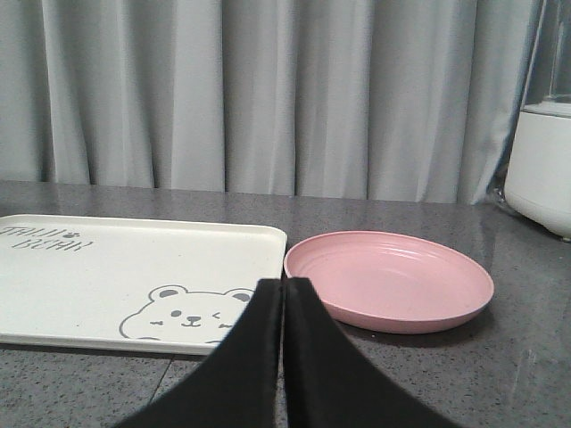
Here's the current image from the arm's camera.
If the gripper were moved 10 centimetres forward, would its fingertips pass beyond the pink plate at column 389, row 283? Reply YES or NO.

NO.

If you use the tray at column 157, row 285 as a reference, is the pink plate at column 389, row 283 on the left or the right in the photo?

Right.

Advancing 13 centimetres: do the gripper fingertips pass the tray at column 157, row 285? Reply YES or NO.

NO.

